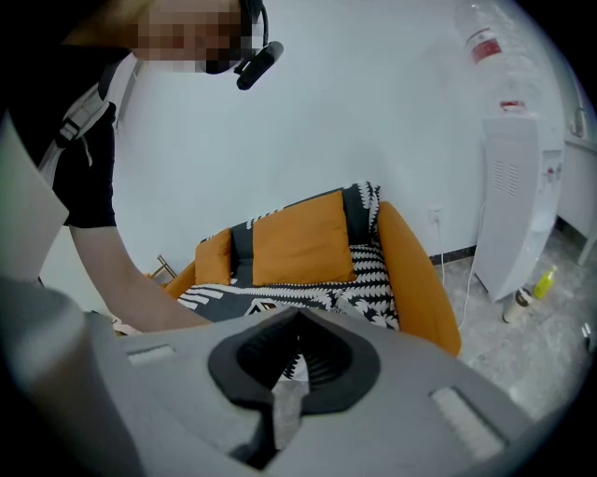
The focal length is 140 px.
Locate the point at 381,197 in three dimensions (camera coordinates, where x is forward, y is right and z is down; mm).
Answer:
(623, 420, -196)

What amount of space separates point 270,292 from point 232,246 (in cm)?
56.8

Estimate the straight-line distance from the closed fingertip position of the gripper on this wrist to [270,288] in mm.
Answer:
570

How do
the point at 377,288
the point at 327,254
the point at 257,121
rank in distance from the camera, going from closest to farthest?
the point at 377,288 < the point at 327,254 < the point at 257,121

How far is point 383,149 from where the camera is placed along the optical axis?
52.0cm

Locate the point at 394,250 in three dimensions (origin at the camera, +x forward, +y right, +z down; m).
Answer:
(0.364, 0.283, 0.040)

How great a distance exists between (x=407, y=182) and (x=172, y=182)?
5.833 feet

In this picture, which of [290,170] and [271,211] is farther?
[271,211]

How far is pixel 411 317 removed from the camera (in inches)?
8.17

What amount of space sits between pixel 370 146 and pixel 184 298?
5.105 feet

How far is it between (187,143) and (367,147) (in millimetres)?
1210

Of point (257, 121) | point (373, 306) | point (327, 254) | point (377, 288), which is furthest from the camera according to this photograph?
point (257, 121)

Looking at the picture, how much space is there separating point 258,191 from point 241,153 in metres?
0.254

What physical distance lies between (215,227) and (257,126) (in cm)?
83.5

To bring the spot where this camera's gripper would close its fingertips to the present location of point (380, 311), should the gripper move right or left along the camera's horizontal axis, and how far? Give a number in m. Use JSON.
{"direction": "right", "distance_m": 0.232}

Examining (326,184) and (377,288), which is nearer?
(377,288)

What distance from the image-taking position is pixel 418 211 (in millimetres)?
590

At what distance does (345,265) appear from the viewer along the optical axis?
1.604 feet

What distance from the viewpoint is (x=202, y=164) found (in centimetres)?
84.0

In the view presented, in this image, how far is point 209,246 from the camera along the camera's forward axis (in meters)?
1.016

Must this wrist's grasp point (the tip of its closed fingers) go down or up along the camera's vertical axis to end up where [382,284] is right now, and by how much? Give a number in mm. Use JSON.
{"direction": "down", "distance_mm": 105}

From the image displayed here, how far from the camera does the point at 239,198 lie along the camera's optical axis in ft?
2.894

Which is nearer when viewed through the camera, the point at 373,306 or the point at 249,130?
the point at 373,306

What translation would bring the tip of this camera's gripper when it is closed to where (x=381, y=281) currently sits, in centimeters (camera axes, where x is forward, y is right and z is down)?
(31.5, 28.9, 9.9)

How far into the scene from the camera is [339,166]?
621 millimetres

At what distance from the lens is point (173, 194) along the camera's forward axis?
108.3cm

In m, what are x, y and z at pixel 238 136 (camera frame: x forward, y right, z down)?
(0.685, -0.341, -0.583)
